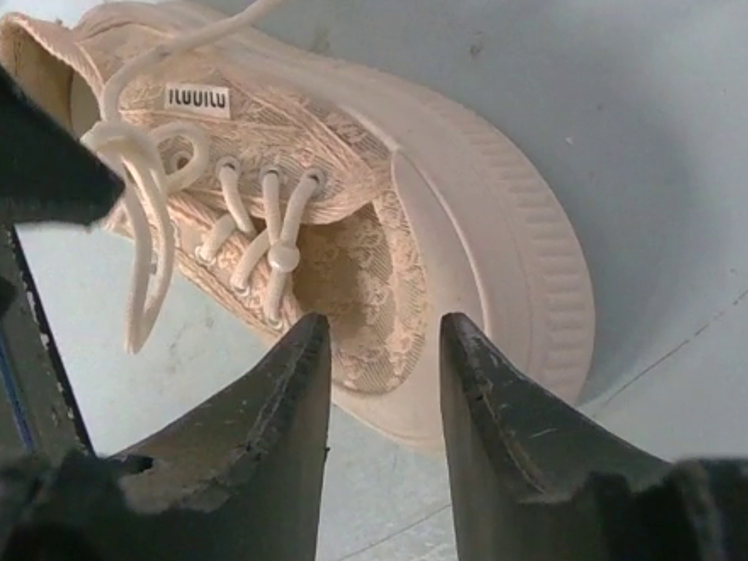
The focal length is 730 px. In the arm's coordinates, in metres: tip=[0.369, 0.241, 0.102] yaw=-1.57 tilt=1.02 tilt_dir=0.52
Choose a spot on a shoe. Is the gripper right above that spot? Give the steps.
Shoe: at (340, 203)
Going straight down, the gripper lands at: (512, 298)
Error right in the picture ≈ -0.050 m
Error up in the picture ≈ 0.025 m
Picture right, in the arm's axes = (cos(yaw), sin(yaw)) = (cos(-1.57), sin(-1.57)) = (0.001, -1.000)
Picture up, in the arm's axes = (-sin(yaw), cos(yaw)) = (1.000, 0.001)
Move = error right · picture right + error up · picture up = -0.050 · (0.001, -1.000) + 0.025 · (1.000, 0.001) = (0.025, 0.050) m
Goal = tip + move = (0.369, 0.241) + (0.025, 0.050) = (0.394, 0.291) m
Length of the move = √(0.025² + 0.050²) = 0.056 m
Lined up (within 0.02 m)? 0.056 ≥ 0.02, so no
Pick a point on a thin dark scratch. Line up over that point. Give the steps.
Thin dark scratch: at (356, 553)
Going straight down, the gripper lands at: (512, 298)
Error right in the picture ≈ -0.095 m
Error up in the picture ≈ -0.115 m
Picture right, in the arm's axes = (cos(yaw), sin(yaw)) = (cos(-1.57), sin(-1.57)) = (0.001, -1.000)
Picture up, in the arm's axes = (-sin(yaw), cos(yaw)) = (1.000, 0.001)
Move = error right · picture right + error up · picture up = -0.095 · (0.001, -1.000) + (-0.115) · (1.000, 0.001) = (-0.115, 0.095) m
Goal = tip + move = (0.369, 0.241) + (-0.115, 0.095) = (0.254, 0.336) m
Length of the move = √((-0.115)² + 0.095²) = 0.149 m
Lined up to begin with (within 0.02 m)? 0.149 ≥ 0.02, so no
